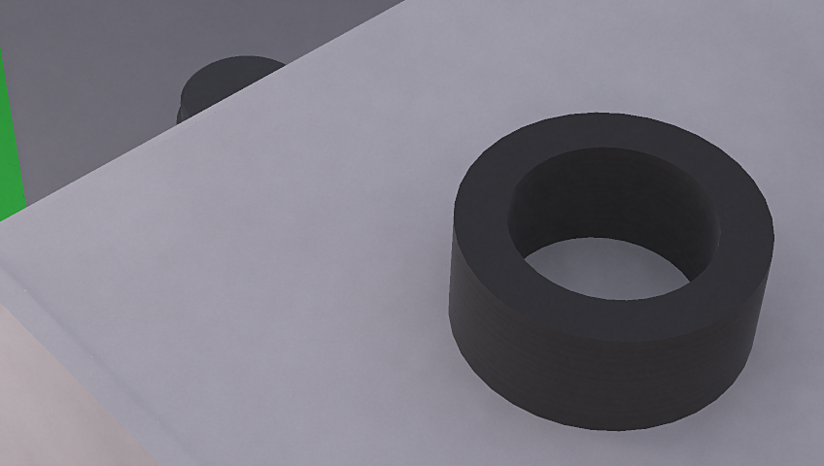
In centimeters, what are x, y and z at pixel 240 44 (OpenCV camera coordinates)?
(-13.0, -14.3, 152.9)

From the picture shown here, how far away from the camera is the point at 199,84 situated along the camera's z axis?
1.285 metres

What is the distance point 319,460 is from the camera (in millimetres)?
701

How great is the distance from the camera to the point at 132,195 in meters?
0.789

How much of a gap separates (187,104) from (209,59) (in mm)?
248

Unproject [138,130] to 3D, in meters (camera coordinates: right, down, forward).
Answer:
(-0.197, -0.074, 1.460)

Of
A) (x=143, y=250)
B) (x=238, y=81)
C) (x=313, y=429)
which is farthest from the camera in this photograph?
(x=238, y=81)

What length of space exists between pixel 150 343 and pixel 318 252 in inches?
2.98

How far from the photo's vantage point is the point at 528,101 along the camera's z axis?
833 mm

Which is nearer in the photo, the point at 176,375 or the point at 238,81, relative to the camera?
the point at 176,375

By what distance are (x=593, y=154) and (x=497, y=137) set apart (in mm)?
78

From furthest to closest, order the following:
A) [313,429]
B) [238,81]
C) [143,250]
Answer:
[238,81]
[143,250]
[313,429]

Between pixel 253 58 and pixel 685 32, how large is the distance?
19.33 inches

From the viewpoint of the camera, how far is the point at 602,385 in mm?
696

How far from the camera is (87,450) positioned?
0.752m

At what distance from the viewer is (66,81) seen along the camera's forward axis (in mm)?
1495

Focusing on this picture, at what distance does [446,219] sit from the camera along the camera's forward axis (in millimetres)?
784

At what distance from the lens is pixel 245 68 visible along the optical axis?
1.297 metres

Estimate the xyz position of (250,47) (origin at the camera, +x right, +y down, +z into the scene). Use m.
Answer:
(-0.122, -0.140, 1.527)

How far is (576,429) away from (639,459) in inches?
0.98

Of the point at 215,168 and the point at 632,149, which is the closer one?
the point at 632,149

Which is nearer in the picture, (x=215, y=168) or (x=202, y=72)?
(x=215, y=168)

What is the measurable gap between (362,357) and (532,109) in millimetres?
151
